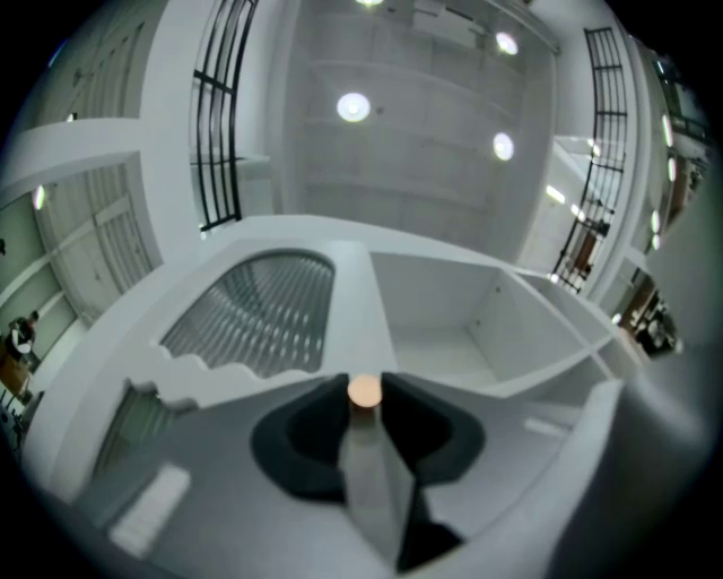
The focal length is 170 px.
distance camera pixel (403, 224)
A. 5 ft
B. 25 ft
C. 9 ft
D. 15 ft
D
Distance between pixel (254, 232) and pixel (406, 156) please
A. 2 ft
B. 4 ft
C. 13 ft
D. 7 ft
C
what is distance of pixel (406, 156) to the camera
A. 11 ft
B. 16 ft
A
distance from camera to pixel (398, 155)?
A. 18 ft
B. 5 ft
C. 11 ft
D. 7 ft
C
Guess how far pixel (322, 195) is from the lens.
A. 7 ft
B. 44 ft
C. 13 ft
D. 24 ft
C
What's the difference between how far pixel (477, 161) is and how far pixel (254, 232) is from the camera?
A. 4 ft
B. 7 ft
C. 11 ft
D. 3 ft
B
